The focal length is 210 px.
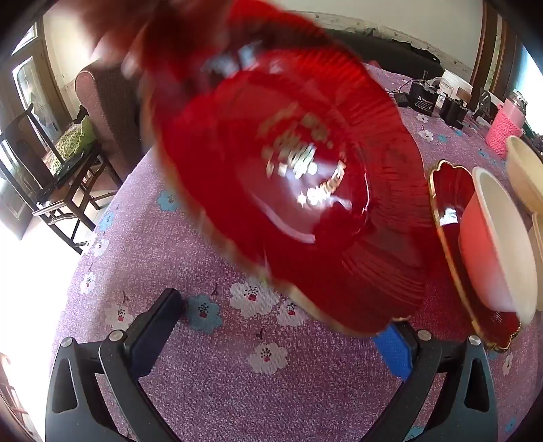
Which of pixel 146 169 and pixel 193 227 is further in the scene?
pixel 146 169

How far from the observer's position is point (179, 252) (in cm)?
12.1

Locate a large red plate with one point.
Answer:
(291, 190)

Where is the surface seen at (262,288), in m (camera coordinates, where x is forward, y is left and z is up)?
(0.113, 0.005, -0.034)

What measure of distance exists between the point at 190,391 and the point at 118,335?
0.166 ft

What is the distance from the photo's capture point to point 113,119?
0.75 meters

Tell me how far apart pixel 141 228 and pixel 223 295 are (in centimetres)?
7.7

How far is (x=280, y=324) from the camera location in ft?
0.34

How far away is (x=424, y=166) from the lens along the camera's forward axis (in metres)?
0.18

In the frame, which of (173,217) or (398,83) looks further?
(398,83)

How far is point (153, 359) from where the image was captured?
0.221 feet

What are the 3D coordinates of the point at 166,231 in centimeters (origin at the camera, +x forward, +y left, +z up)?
(12.7, 6.9, -0.2)

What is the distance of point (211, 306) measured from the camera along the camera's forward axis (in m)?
0.11

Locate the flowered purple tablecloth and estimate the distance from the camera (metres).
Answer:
(210, 374), 0.087 metres

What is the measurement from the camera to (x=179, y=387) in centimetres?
7.9

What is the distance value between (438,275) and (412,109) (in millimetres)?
336

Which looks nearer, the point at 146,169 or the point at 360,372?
the point at 360,372

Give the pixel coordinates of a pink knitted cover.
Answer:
(502, 129)

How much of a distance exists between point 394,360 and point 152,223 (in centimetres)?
16.3

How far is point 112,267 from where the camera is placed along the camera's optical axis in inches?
4.34
